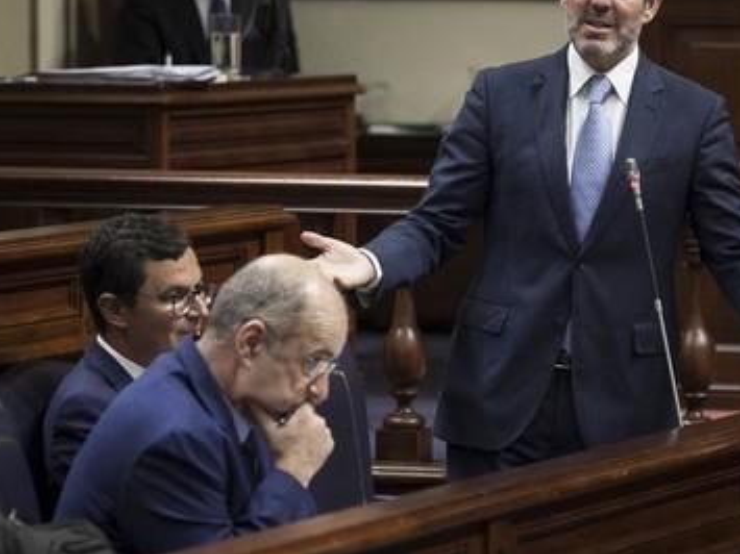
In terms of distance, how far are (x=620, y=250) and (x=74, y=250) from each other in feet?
4.19

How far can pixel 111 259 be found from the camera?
9.08 meters

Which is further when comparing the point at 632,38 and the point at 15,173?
the point at 15,173

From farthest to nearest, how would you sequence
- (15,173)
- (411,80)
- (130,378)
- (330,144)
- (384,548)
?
(411,80) > (330,144) > (15,173) > (130,378) > (384,548)

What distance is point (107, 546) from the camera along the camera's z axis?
761cm

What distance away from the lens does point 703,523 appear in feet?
29.6

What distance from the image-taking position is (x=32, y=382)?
30.9 feet

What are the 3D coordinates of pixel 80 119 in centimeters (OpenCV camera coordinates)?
(-68, -37, 1407)

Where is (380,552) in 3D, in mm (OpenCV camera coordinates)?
(13, 345, 7481)

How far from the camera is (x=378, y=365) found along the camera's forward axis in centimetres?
1642

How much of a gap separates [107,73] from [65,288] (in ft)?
13.4

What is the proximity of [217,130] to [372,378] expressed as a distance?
1.66m

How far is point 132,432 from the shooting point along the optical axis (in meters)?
7.95

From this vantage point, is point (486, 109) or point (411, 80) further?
point (411, 80)

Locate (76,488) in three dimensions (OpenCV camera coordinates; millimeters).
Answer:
(-396, 285, 8063)

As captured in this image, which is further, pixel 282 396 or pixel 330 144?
pixel 330 144

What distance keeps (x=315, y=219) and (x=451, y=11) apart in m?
7.91

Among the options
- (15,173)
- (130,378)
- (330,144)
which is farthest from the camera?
(330,144)

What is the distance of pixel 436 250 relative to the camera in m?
9.34

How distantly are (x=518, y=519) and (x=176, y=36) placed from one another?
10473 millimetres

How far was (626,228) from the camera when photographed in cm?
926

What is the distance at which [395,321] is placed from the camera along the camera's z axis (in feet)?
40.0

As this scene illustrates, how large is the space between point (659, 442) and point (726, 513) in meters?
0.37
